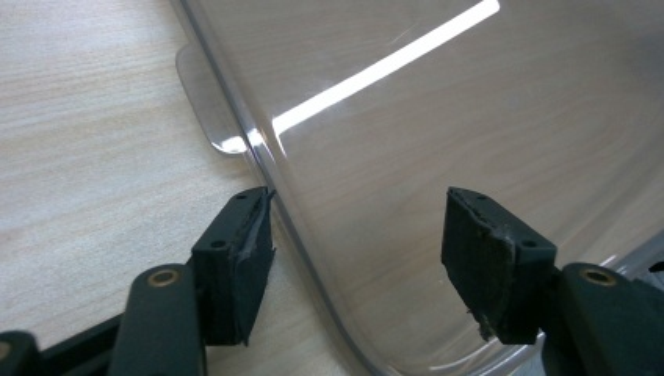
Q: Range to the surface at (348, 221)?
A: Maybe 0.137m.
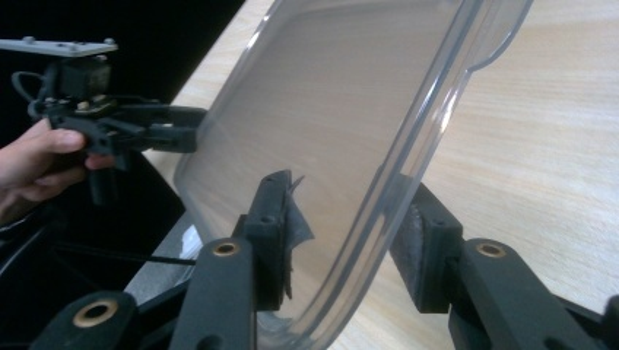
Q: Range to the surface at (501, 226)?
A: Maybe 0.125m.
